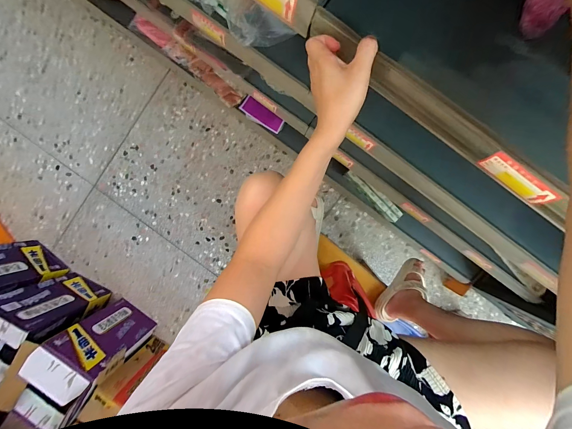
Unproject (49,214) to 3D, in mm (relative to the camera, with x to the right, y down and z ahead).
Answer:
(-1267, -1, 1403)

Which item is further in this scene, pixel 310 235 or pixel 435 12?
pixel 310 235

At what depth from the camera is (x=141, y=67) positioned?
1345mm

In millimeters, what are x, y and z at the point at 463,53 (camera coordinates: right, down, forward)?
(226, -204, 333)

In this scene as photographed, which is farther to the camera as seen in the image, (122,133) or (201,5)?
(122,133)

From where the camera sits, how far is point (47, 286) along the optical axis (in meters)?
1.217

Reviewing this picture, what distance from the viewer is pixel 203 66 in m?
1.125

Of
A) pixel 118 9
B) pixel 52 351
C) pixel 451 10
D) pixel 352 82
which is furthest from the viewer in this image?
pixel 118 9

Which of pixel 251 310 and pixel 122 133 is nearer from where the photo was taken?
pixel 251 310

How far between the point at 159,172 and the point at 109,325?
2.462ft

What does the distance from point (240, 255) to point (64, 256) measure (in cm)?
150.4

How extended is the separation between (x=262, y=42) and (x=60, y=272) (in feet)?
4.919

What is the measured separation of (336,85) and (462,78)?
0.166 m

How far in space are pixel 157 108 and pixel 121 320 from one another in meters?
1.052

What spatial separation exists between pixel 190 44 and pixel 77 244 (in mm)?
1219

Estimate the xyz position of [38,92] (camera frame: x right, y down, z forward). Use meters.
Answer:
(-1.268, -0.623, 1.341)

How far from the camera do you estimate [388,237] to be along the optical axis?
1.269 meters

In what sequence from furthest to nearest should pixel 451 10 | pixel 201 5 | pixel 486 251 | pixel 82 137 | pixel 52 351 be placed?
pixel 82 137
pixel 52 351
pixel 486 251
pixel 201 5
pixel 451 10

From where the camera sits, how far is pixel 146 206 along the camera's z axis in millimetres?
1347

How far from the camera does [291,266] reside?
17.82 inches

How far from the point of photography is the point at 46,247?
1331 millimetres

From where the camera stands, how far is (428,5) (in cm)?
33.3

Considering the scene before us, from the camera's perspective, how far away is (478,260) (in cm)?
83.2
